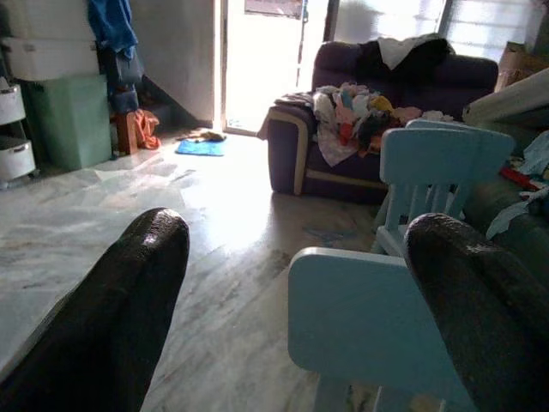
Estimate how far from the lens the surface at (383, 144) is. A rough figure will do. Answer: 116 centimetres
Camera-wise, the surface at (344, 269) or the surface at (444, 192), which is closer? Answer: the surface at (344, 269)
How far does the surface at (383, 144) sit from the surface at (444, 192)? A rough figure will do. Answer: 34 centimetres
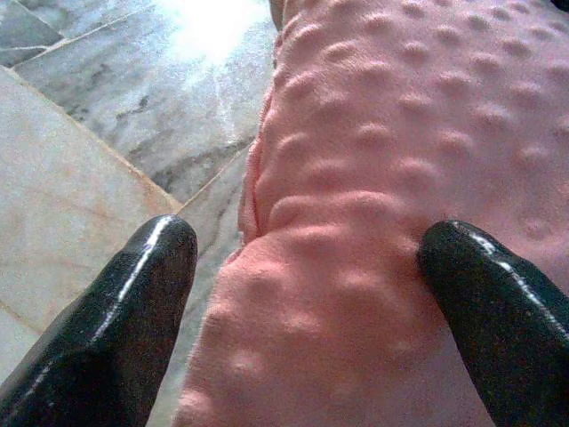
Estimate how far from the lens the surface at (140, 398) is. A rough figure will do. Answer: 7 centimetres
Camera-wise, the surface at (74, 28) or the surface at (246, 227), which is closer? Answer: the surface at (246, 227)
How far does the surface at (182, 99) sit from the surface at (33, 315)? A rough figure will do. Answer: 38 centimetres
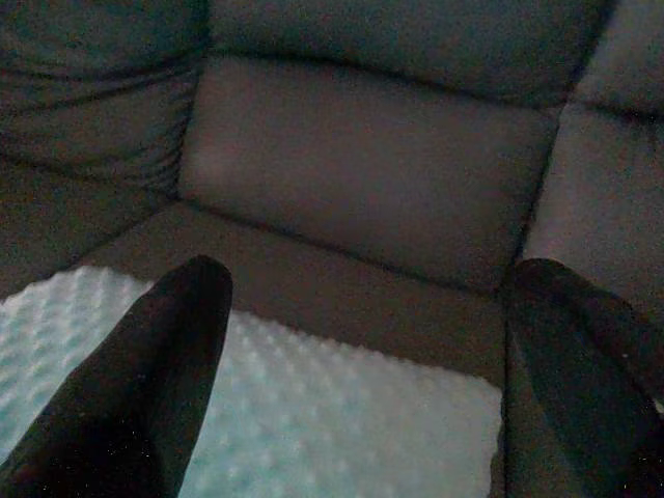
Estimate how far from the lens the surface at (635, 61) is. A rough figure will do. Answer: 50 centimetres
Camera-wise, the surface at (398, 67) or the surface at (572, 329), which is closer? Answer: the surface at (572, 329)
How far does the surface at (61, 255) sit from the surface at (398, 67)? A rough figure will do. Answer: 52 centimetres
